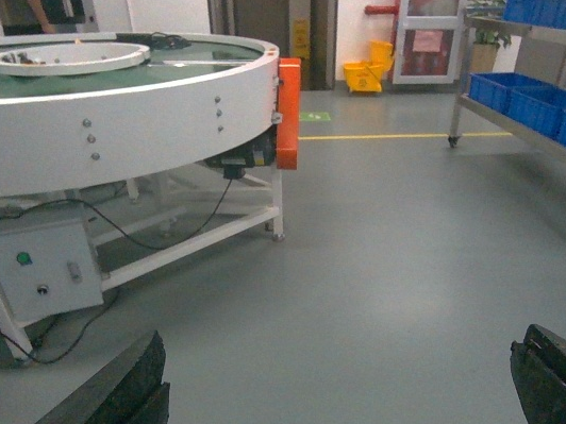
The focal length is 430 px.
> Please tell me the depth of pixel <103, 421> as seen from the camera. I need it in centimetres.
That's 7.4 cm.
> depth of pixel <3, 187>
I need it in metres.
1.143 m from the camera.
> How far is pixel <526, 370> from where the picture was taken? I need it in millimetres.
Around 101 mm.
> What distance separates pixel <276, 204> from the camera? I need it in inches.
Estimated at 79.9 in.
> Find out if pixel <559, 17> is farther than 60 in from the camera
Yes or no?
yes
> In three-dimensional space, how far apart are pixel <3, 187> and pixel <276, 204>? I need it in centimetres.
Just about 111.8 cm.
